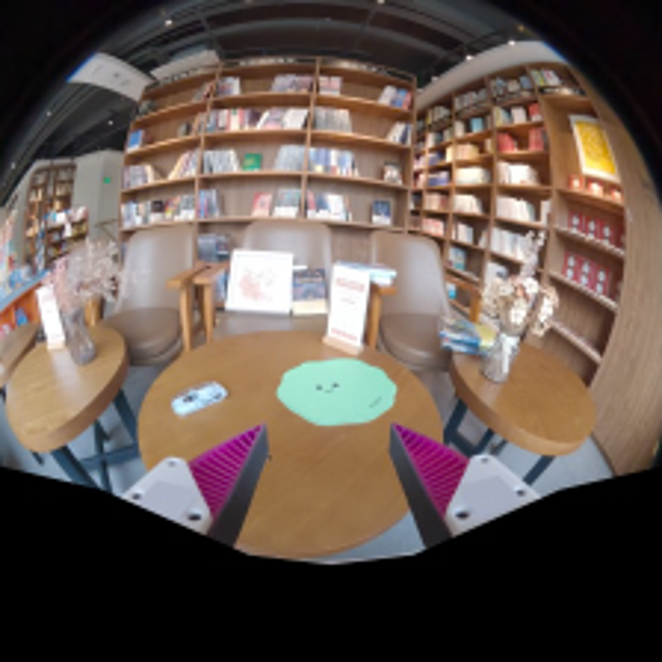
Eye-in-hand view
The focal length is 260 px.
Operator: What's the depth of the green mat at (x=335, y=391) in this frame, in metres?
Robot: I'd estimate 0.526 metres.
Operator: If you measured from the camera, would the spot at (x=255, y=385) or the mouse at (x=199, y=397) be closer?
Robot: The mouse at (x=199, y=397) is in front.
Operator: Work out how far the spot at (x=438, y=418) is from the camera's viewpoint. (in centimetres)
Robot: Looks like 47.2 centimetres.
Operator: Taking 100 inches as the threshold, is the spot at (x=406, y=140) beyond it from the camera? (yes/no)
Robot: No.
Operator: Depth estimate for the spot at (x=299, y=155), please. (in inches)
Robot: I'd estimate 66.3 inches.
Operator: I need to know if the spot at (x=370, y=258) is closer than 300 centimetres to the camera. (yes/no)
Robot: Yes.
